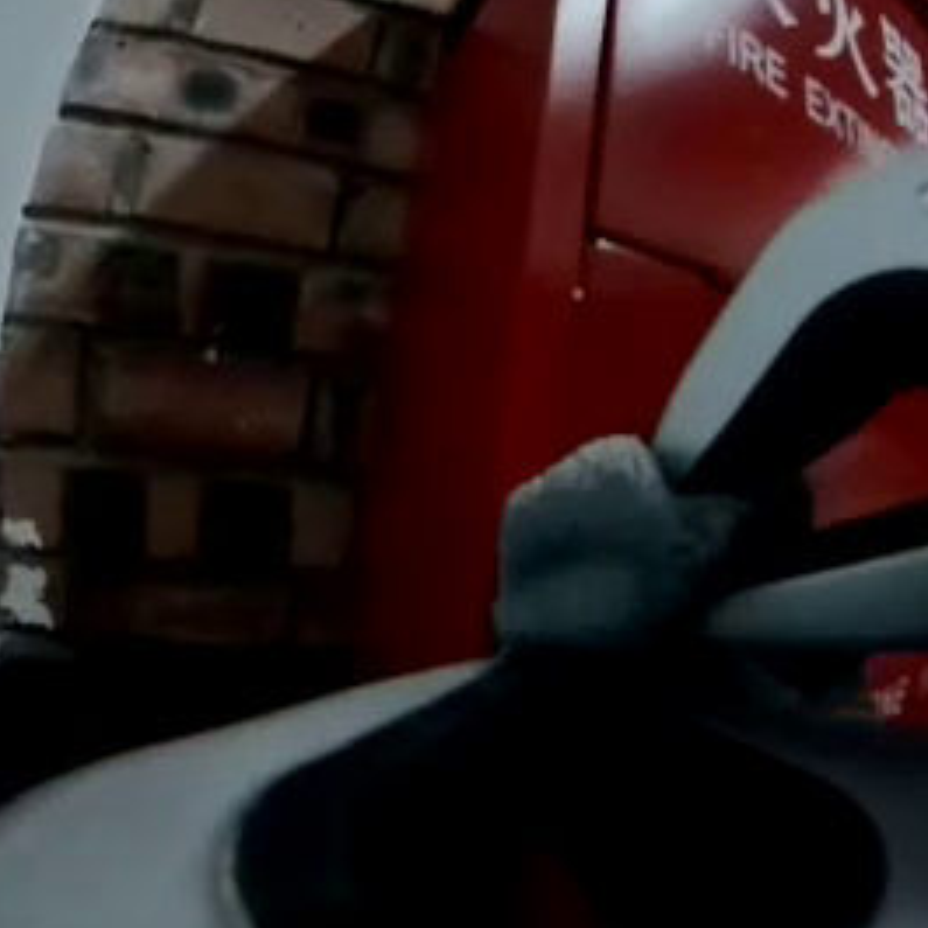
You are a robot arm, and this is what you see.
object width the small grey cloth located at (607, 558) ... 4 centimetres
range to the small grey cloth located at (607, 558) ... 9 centimetres
